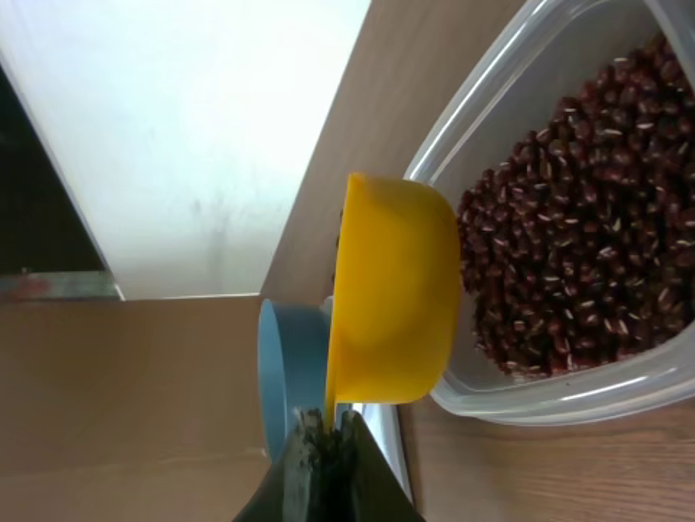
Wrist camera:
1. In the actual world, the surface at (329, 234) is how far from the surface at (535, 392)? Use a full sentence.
A string stretched from the surface at (329, 234) to the surface at (535, 392) would measure 500 millimetres.
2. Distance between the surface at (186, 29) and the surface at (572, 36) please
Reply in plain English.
Straight-line distance, the surface at (186, 29) to the surface at (572, 36): 444 millimetres.
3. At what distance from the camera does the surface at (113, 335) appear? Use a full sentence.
Along the camera's viewing axis, the surface at (113, 335) is 1176 millimetres out.
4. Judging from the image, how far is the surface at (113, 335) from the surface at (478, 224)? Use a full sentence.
The surface at (478, 224) lies at a distance from the surface at (113, 335) of about 1181 millimetres.
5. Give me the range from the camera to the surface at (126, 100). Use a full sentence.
The surface at (126, 100) sits 562 millimetres from the camera.
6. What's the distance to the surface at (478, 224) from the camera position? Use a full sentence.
The surface at (478, 224) sits 213 millimetres from the camera.
